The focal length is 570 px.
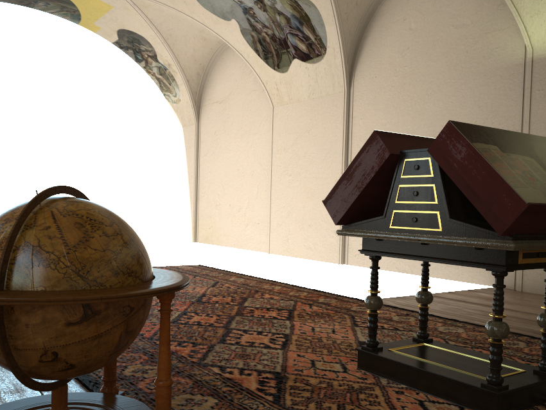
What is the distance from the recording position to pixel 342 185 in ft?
15.2

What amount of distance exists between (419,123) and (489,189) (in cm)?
884

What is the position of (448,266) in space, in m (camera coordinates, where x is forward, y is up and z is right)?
(11.29, -1.23, 3.50)

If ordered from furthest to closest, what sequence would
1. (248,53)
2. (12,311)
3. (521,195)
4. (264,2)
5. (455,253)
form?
1. (248,53)
2. (264,2)
3. (455,253)
4. (521,195)
5. (12,311)

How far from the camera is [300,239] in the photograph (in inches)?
596

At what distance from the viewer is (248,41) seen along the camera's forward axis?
617 inches

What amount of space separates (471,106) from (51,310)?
33.0 ft

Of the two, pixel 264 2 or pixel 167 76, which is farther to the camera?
pixel 167 76

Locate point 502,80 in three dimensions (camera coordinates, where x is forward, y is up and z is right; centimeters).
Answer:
(1044, 228, 419)

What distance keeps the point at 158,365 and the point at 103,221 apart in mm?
747

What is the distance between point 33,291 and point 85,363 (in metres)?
0.45

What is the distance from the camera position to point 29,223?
8.40ft

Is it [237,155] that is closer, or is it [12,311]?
[12,311]

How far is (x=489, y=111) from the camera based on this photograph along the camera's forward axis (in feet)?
34.9

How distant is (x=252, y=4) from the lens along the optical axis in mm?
14336

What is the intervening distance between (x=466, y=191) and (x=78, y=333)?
8.12 ft

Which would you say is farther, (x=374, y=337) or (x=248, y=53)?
(x=248, y=53)

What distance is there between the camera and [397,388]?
4.22 metres

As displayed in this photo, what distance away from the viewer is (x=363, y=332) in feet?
20.1

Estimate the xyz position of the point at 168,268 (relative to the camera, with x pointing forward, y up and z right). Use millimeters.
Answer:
(11655, -1310, -2137)

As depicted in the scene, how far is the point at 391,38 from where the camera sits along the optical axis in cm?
1276

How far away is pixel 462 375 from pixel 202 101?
17.3m

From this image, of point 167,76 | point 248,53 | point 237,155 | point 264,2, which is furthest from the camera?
point 167,76
